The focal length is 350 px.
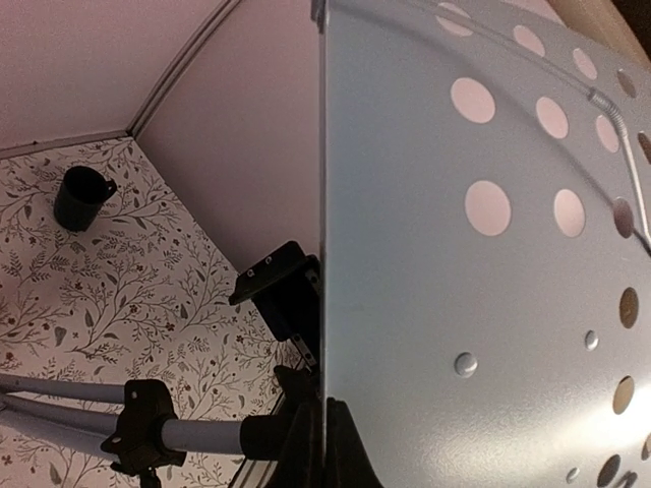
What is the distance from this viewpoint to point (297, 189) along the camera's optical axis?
0.756 m

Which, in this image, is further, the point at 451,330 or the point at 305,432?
the point at 451,330

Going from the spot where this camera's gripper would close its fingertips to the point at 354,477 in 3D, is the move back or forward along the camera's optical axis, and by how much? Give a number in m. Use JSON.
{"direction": "back", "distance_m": 0.036}

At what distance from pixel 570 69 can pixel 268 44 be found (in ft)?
2.220

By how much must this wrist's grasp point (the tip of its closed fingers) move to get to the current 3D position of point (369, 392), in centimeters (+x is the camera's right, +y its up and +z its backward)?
(1.4, 0.5, -0.5)

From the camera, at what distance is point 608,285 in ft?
0.388

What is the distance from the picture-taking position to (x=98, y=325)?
0.462m

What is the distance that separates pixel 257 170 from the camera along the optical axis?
0.765 meters

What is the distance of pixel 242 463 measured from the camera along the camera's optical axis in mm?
506

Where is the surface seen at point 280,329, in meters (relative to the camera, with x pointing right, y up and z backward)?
(-0.038, -0.080, -0.300)

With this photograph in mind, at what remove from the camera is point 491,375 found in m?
0.104

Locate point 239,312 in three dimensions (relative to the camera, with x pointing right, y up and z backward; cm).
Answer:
(-18.2, -16.1, -73.5)

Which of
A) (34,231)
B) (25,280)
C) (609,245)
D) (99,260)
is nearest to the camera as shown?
(609,245)

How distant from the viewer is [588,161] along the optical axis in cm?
12.7

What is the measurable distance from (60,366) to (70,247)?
0.214m

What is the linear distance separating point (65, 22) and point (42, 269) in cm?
40.3

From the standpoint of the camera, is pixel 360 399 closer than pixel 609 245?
Yes

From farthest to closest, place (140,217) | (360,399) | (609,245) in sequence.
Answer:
(140,217) > (609,245) > (360,399)

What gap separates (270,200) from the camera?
779 mm

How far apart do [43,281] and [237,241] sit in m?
0.478

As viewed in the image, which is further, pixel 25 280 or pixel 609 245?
pixel 25 280

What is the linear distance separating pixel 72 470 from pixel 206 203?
0.655 metres

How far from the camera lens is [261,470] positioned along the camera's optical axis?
51.9 cm

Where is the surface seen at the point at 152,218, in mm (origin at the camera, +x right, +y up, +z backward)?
(-369, 46, -690)

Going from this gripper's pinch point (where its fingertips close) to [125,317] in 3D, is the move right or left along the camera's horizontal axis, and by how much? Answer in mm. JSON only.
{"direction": "left", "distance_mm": 333}

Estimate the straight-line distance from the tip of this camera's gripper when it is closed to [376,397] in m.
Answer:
0.017

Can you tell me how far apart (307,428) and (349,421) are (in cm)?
1.1
